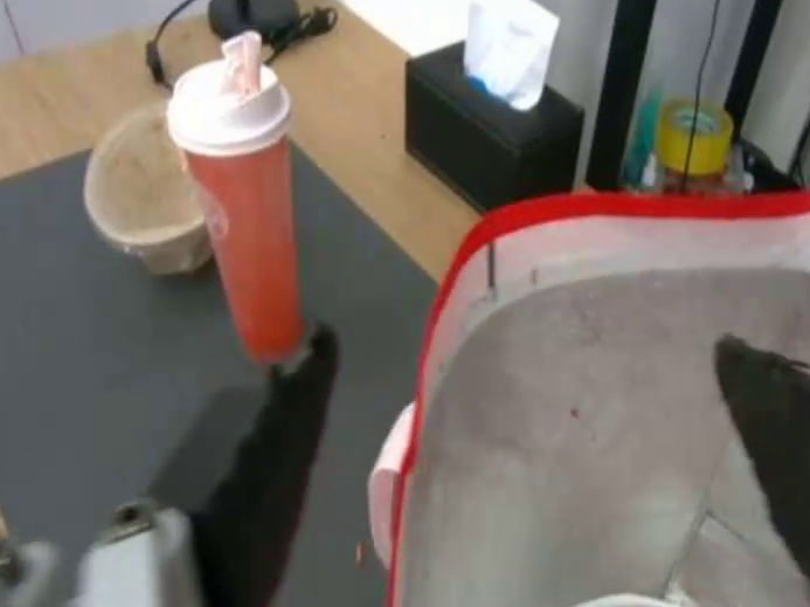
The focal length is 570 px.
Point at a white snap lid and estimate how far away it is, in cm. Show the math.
Location: (215, 119)
Endpoints: (167, 108), (289, 108)
Apparent span = 289 - 167 = 122 px
True span: about 8.6 cm
Depth = focal length * true span / apparent span = 570 * 8.6 / 122 = 40.2 cm
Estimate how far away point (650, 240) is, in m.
0.209
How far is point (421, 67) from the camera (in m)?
0.707
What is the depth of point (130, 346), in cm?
52.4
